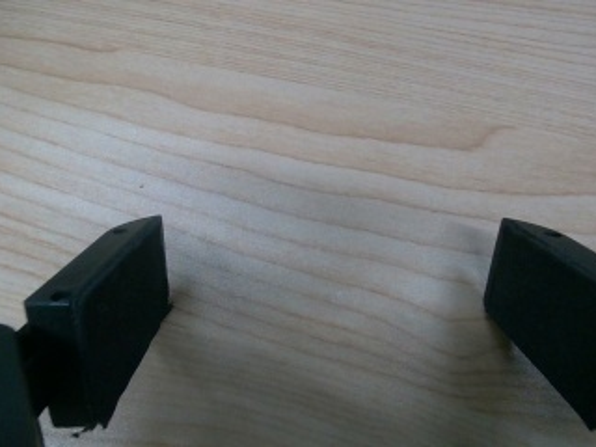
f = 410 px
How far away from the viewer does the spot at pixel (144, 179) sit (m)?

0.117

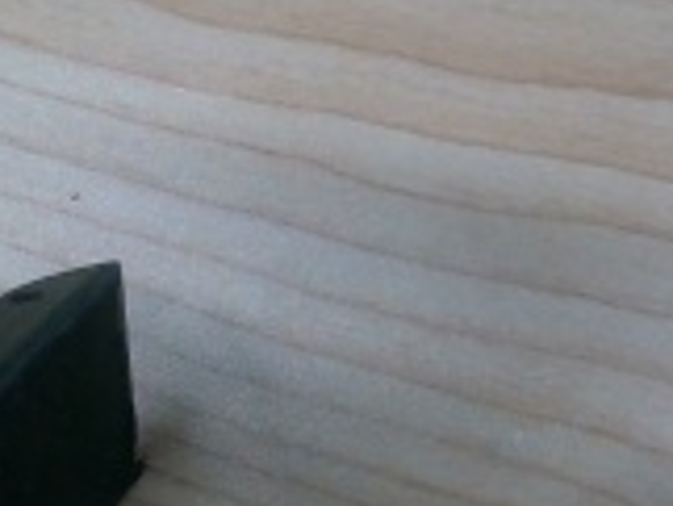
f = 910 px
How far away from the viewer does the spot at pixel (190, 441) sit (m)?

0.103

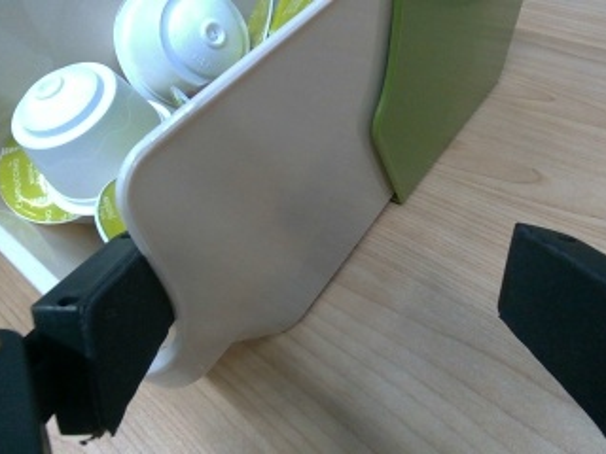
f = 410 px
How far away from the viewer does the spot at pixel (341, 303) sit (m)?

0.169

